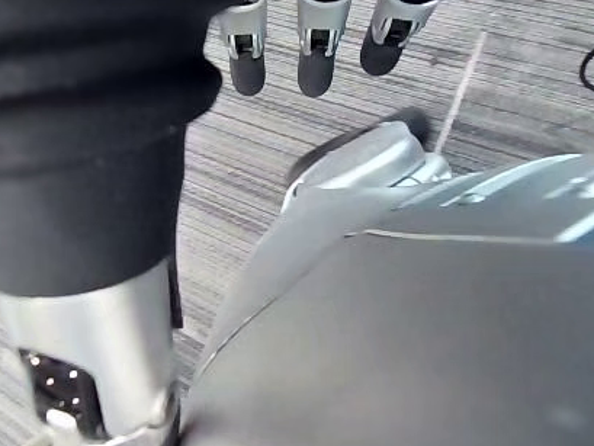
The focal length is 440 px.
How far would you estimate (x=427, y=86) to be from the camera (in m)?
0.597

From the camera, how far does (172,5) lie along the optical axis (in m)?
0.049

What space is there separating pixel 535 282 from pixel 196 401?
0.087 metres

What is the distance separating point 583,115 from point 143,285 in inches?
24.14

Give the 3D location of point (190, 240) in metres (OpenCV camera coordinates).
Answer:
(-0.180, 0.029, 0.733)

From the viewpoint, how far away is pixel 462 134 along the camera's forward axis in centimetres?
59.1

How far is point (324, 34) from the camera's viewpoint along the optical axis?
0.159 m

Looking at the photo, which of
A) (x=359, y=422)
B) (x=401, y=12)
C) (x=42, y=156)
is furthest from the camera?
(x=401, y=12)

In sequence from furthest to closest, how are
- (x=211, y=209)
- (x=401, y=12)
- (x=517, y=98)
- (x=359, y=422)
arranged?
1. (x=211, y=209)
2. (x=517, y=98)
3. (x=401, y=12)
4. (x=359, y=422)

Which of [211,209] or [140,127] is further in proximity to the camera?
[211,209]

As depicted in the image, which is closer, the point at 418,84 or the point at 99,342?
the point at 99,342

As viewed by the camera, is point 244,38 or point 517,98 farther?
point 517,98

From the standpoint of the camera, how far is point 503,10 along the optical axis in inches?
21.98

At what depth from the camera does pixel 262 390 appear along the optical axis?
11.3 cm

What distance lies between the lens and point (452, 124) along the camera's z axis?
1.945 feet

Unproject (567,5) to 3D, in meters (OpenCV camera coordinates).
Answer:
(0.317, -0.258, 0.537)

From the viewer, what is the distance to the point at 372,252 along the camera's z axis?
145mm

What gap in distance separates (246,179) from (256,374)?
1.928ft

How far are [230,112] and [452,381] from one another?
0.660 meters

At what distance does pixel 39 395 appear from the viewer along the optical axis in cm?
7.4

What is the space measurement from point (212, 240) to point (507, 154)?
44.2 cm

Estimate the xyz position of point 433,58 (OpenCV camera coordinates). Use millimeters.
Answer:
(180, -218, 591)

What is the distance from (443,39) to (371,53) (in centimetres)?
47.6
